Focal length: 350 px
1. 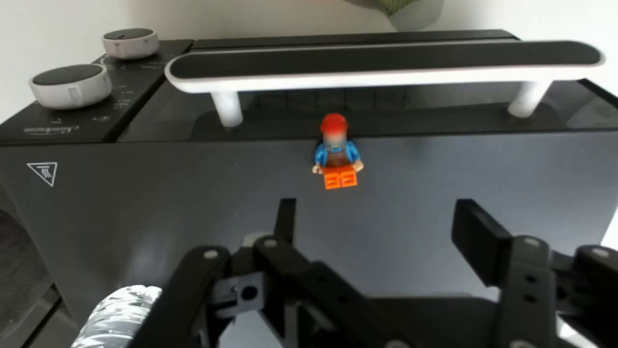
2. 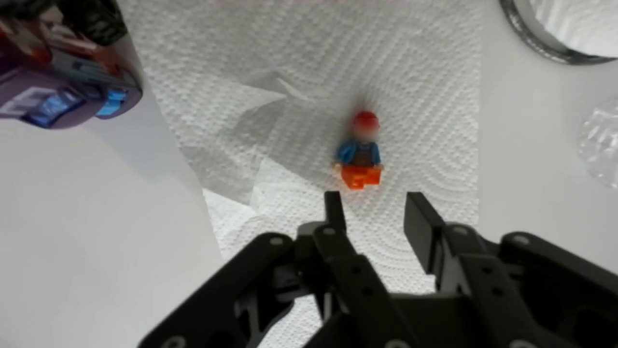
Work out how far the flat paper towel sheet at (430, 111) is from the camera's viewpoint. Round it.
0.18 m.

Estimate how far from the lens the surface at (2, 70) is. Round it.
0.09 m.

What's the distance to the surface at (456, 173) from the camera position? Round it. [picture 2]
0.20 m.

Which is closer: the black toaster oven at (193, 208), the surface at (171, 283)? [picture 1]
The surface at (171, 283).

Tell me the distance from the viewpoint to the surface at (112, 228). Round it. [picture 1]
0.21 m.

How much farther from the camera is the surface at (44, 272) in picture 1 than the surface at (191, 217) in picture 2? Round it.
0.71 m.

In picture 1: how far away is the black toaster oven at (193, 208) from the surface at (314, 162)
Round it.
0.08 m.

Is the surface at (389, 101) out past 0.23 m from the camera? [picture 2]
No.

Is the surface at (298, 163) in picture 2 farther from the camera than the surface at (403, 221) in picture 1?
No.

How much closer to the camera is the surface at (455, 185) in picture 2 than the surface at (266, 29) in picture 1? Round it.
0.15 m.

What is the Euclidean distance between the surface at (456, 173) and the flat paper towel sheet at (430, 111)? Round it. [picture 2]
0.04 m.

